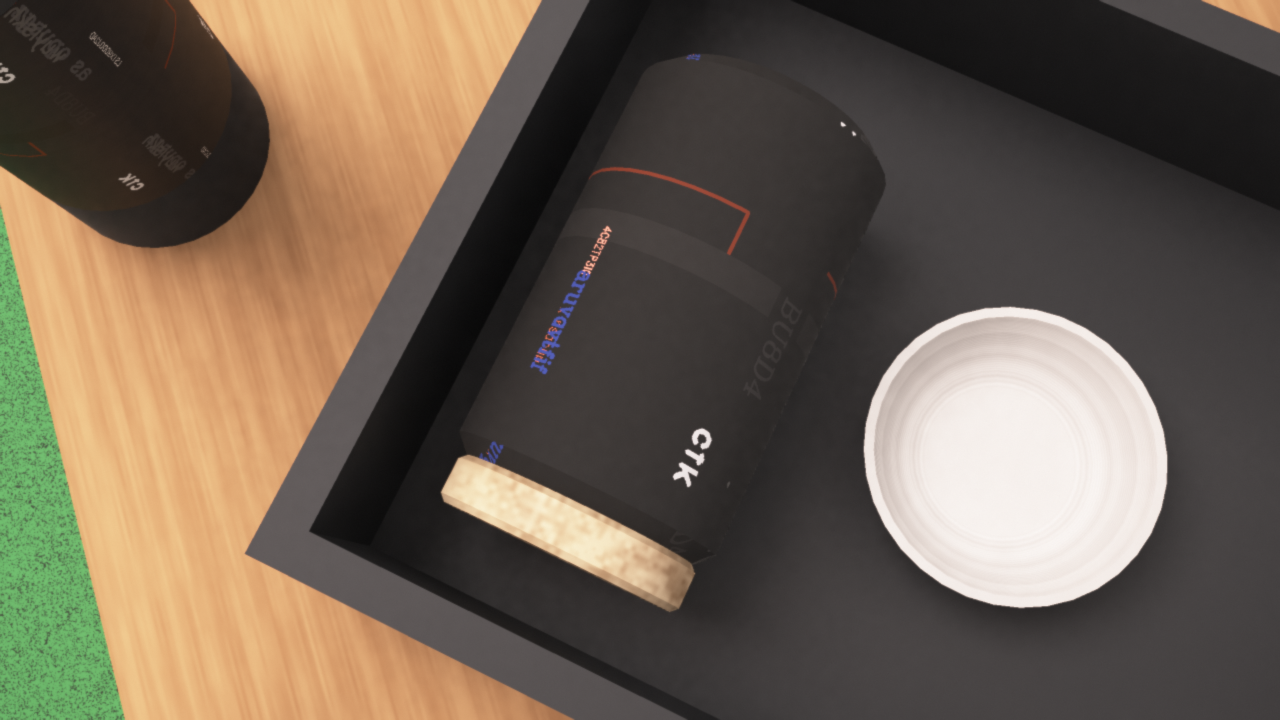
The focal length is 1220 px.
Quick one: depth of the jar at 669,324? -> approximately 32.7cm
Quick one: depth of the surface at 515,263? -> approximately 41.7cm
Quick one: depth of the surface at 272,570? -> approximately 40.0cm
